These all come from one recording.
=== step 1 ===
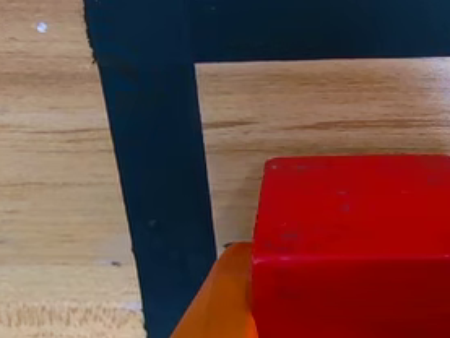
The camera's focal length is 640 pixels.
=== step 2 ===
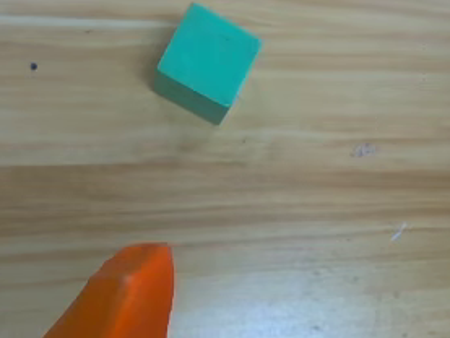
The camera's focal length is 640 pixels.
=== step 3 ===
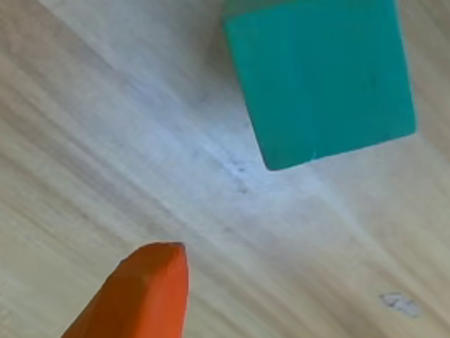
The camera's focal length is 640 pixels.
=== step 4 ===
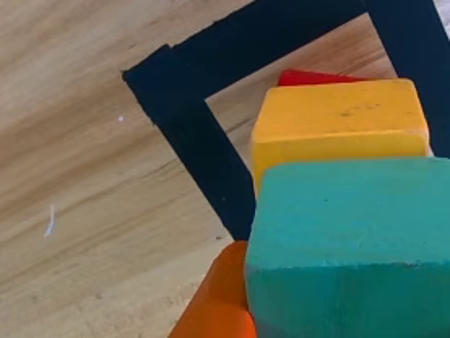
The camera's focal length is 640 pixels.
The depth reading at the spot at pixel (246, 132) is 22.8 centimetres.
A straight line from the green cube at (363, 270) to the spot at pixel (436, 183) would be 2.8 centimetres long.
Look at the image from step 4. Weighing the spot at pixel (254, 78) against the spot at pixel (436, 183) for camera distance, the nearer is the spot at pixel (436, 183).
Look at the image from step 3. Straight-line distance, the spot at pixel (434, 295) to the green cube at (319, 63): 11.5 centimetres.
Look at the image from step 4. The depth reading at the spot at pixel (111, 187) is 24.5 centimetres.
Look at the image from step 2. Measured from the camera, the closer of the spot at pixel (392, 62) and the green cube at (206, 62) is the green cube at (206, 62).
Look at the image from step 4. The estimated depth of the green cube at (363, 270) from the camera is 10.4 centimetres.
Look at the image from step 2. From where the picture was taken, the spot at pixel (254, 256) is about 35.4 centimetres away.
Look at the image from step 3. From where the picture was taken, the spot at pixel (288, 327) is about 23.4 centimetres away.
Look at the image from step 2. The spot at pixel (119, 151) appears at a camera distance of 35.2 centimetres.
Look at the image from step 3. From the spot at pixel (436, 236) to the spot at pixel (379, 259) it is 2.2 centimetres.
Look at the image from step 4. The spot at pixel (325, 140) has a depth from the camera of 13.6 centimetres.
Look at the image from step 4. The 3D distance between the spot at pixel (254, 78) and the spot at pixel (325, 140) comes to 8.8 centimetres.
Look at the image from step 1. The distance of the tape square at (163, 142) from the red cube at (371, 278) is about 6.0 centimetres.
